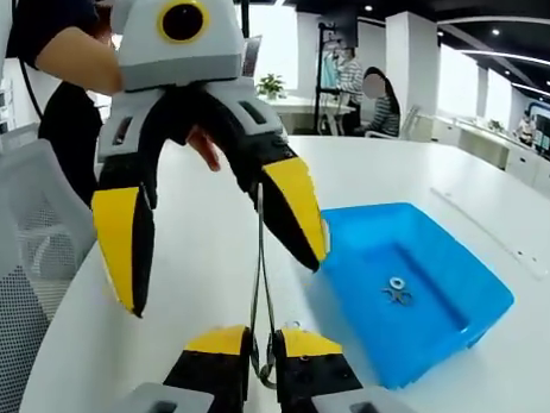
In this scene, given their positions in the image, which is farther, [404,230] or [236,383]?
[404,230]

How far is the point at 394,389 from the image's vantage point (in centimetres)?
12.2

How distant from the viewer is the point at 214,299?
0.202m

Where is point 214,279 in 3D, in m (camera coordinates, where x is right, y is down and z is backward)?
(-0.057, 0.068, -0.226)

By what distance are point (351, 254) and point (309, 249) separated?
0.285 feet

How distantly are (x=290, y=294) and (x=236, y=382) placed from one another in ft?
0.499

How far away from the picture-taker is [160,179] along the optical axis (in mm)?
458

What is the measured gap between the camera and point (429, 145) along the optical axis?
0.861m

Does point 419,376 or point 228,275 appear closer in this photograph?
point 419,376

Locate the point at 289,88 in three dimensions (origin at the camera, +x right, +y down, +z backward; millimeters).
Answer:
(267, -2103, -4133)

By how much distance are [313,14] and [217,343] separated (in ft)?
16.588

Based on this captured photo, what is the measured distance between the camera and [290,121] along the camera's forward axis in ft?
9.286

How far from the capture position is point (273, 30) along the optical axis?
3646 mm

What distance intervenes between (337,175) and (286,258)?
0.904 ft

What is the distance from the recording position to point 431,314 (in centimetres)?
17.6

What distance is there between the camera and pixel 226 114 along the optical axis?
0.128 meters

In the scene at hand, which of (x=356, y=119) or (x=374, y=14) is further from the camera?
(x=374, y=14)
